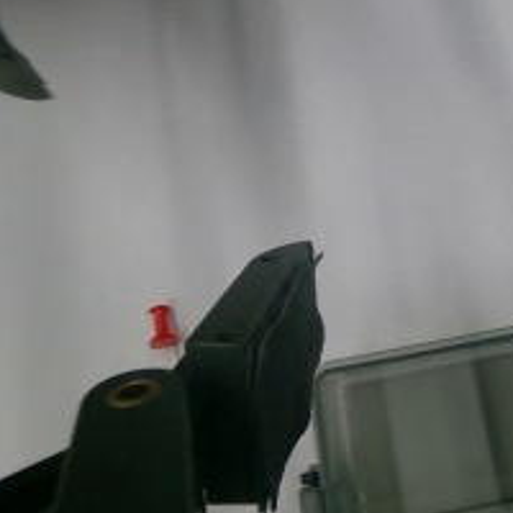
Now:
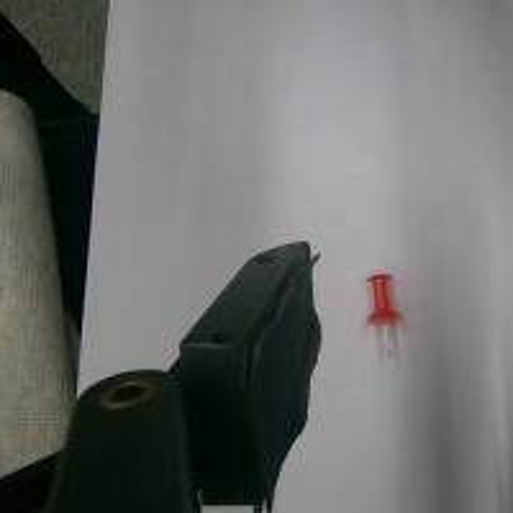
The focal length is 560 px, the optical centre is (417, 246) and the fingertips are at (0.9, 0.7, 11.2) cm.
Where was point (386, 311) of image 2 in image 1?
[164, 335]
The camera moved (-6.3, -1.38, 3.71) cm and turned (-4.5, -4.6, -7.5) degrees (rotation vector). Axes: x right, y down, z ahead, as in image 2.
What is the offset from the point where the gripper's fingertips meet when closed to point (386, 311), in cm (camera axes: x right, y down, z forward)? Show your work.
Match in image 1: (164, 335)
Lens distortion: small
Without the rotation = (164, 335) rotated by (4.5, 4.6, 7.5) degrees = (212, 259)
Parallax in x = 212 - 386 = -174 px
Pixels from centre = 212 - 417 = -205 px
Depth = (focal length * move right - pixels from centre * move ahead) / parallax = (560 * (-6.3) - (-205) * 3.71) / (-174) = (-3528 - (-760.55)) / (-174) = -2767.45 / (-174) = 15.9 cm
Right of the camera = (x - centre x) * depth / focal length = (386 - 417) * 15.9 / 560 = -0.9 cm
Down from the camera = (y - centre y) * depth / focal length = (311 - 246) * 15.9 / 560 = 1.8 cm
Offset = (right, down, depth) - fingertips = (-0.9, 1.8, 15.9) - (0.9, 0.7, 11.2) = (-1.8, 1.1, 4.7) cm
Between the fingers? no
